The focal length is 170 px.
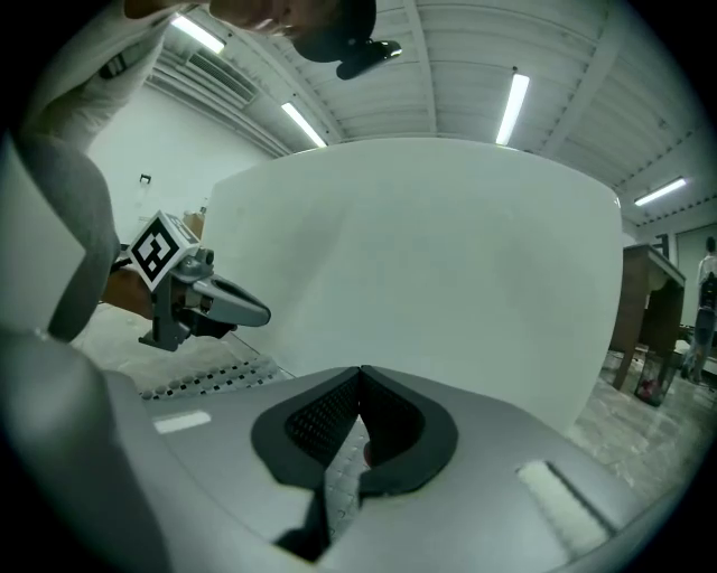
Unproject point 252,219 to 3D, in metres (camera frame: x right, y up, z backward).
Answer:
(-0.324, 0.190, -0.425)

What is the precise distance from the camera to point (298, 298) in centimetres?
36.7

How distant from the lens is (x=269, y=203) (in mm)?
405

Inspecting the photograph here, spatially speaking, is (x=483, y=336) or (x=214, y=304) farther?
(x=483, y=336)

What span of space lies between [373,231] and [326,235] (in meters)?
0.103

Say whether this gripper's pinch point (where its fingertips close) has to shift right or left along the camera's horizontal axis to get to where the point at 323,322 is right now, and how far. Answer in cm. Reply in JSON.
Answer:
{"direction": "left", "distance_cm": 7.7}

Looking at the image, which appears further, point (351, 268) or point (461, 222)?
point (351, 268)

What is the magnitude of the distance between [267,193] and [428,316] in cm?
51.7

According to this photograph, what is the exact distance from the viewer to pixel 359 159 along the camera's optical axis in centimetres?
31.8

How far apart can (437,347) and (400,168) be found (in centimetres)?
34.2

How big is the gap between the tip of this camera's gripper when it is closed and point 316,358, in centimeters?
28.4

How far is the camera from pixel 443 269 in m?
0.265

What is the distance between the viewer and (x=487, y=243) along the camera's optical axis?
9.33 inches

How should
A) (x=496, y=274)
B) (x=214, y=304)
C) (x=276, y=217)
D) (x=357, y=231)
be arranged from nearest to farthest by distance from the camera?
(x=214, y=304) < (x=496, y=274) < (x=357, y=231) < (x=276, y=217)

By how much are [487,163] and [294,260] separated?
0.446 metres

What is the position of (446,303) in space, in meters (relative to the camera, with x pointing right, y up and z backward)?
(0.139, -0.033, -0.263)

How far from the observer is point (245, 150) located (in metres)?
2.353

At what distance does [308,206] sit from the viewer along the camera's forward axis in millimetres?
360

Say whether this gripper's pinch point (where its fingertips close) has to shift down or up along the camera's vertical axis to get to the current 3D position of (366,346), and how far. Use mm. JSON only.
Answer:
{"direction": "down", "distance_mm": 66}

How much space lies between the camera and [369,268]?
0.312 meters

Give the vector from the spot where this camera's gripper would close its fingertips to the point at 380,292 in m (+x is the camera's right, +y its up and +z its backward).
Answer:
(0.038, 0.038, -0.197)

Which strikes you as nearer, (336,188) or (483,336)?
(483,336)

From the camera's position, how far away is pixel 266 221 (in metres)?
0.406

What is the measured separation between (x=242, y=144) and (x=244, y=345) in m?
3.888

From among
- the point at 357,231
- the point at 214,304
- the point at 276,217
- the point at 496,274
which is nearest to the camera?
the point at 214,304

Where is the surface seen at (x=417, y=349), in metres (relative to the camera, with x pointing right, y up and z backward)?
(0.095, -0.115, -0.278)

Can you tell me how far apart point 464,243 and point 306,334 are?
0.362 m
